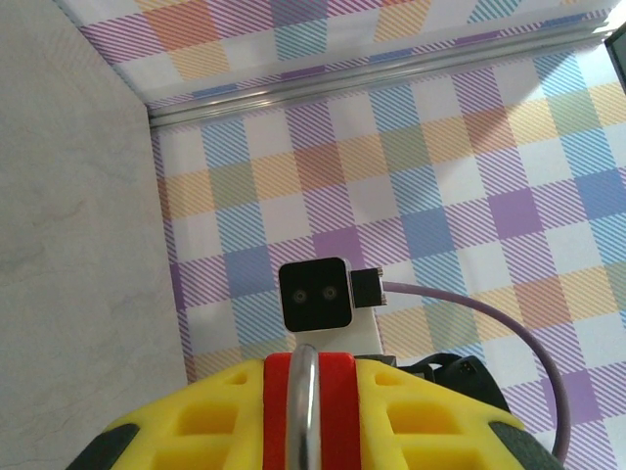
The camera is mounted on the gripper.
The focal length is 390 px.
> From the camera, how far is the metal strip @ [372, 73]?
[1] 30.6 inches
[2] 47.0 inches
[1] 30.6 inches
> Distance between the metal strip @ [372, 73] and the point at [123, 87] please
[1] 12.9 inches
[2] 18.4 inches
[2] 18.4 inches
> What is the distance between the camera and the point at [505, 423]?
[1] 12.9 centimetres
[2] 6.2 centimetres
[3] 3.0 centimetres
[2] 6.2 centimetres
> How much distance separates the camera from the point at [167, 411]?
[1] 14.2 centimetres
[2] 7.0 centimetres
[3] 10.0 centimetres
[2] 7.0 centimetres
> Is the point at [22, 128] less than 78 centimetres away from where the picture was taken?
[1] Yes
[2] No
[1] Yes
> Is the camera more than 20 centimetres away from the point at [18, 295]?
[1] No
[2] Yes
[2] Yes
